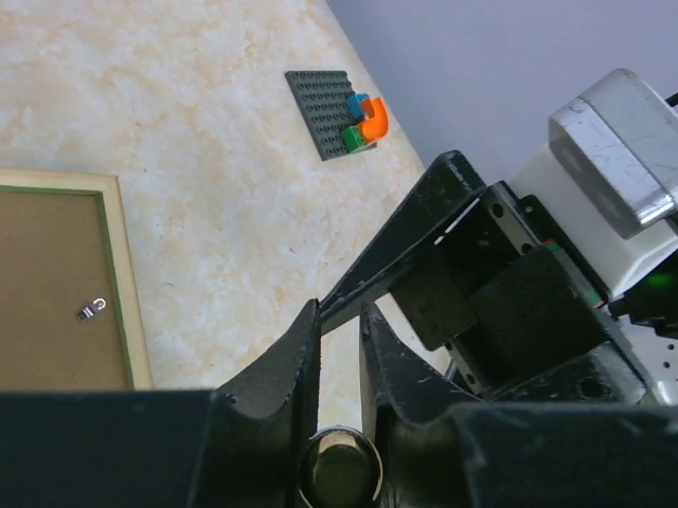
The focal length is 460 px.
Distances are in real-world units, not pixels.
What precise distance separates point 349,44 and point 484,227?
0.649 m

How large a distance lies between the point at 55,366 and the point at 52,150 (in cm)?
17.7

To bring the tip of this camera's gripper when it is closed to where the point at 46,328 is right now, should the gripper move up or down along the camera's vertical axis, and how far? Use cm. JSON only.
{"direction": "down", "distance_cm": 3.5}

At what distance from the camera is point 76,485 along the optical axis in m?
0.030

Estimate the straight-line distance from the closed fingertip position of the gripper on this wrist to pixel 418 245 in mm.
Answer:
58

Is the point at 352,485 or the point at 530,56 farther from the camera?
the point at 530,56

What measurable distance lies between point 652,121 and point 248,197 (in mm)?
431

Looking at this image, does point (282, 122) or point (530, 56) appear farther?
point (530, 56)

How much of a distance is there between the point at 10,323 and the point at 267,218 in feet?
0.883

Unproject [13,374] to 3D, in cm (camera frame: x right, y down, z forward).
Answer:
(-22.1, 8.1, 30.8)

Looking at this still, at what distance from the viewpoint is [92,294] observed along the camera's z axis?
359 millimetres

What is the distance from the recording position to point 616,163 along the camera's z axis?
0.130 m

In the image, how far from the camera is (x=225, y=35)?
21.86 inches

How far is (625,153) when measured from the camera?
12.9 centimetres

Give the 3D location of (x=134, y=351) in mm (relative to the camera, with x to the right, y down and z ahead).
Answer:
(-163, 78, 363)

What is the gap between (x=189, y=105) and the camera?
0.488 m

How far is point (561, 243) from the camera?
174 mm

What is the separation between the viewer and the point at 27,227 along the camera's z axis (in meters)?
0.339

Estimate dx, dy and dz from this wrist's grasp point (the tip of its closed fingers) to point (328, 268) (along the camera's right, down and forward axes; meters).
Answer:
(-0.014, -0.002, 0.422)

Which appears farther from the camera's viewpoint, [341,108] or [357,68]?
[357,68]

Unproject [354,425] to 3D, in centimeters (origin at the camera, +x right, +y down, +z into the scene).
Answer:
(1.8, 19.9, 53.0)

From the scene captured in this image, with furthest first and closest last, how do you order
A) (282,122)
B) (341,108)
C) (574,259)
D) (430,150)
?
(430,150) > (341,108) > (282,122) > (574,259)

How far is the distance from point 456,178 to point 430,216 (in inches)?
0.73

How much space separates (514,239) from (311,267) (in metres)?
0.381

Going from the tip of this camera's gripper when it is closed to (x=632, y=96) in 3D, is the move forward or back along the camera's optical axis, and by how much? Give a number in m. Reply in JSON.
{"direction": "back", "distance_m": 0.019}

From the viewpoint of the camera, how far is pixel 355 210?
0.641 m

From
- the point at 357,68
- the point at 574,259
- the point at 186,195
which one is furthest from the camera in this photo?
the point at 357,68
